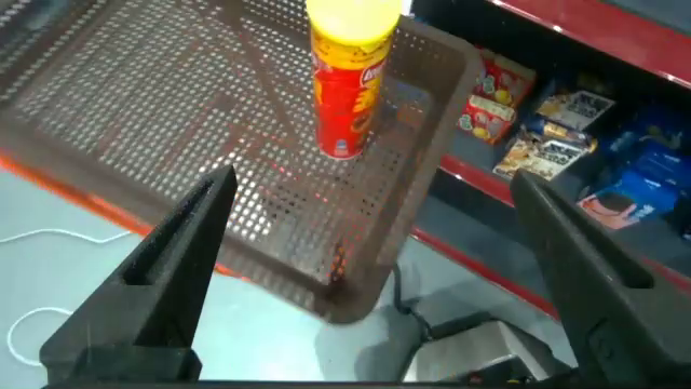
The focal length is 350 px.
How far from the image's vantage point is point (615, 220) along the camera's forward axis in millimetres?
659

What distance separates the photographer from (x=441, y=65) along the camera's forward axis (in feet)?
1.418

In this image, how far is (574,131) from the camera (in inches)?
24.69

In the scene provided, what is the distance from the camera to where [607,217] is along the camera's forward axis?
0.667 metres

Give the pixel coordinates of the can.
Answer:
[351,80]
